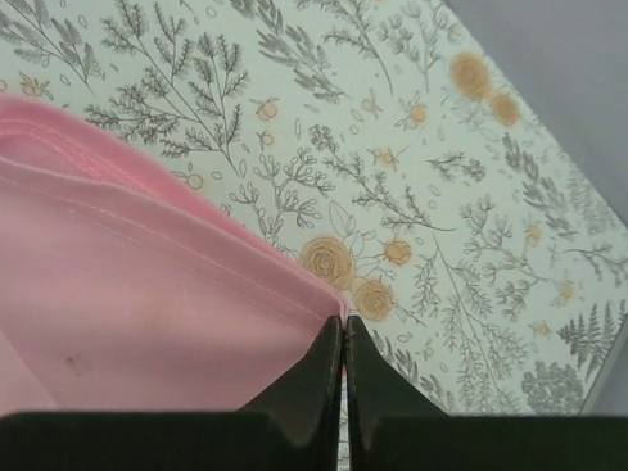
> The spot at column 489, row 388 closer than 0.5 meters to the lens?
yes
> Need to know the nearer one: the spot at column 579, row 158 or the spot at column 14, row 90.
the spot at column 14, row 90
> Depth order question: does the spot at column 577, row 71 come after the spot at column 149, row 153 going away from the camera?
yes
